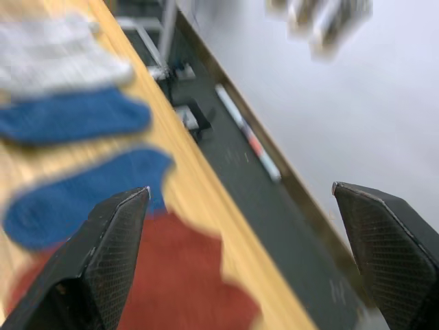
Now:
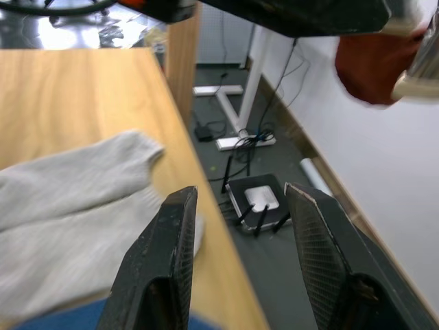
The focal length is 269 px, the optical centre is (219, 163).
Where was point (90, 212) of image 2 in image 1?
[51, 60]
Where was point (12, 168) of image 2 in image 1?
out of view
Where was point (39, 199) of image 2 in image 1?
[10, 51]
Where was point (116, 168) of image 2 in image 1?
[62, 39]
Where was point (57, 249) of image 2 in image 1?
[35, 75]
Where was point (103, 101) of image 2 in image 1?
out of view
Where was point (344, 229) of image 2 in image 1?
on the gripper
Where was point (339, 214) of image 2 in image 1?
on the gripper
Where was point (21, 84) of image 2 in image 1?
out of view
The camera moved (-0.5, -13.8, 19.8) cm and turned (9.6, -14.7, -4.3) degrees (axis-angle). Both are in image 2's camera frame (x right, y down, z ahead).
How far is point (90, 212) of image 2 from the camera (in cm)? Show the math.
Match in image 1: (51, 60)
Lens distortion: small
With the camera's turn undone = (51, 60) rotated by (-9.6, 14.7, 4.3) degrees = (146, 109)
Disparity in y = 109 - 212 = -103 px
Pixels from centre = 109 - 163 = -54 px
Depth = (focal length × move down - pixels from centre × move ahead) / disparity = (269 × (-13.8) - (-54) × 19.8) / (-103) = (-3712.2 - (-1069.2)) / (-103) = -2643 / (-103) = 25.7 cm
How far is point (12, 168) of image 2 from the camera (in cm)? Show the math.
Match in image 1: out of view, so can't triangulate
Estimated depth ≈ 26.9 cm
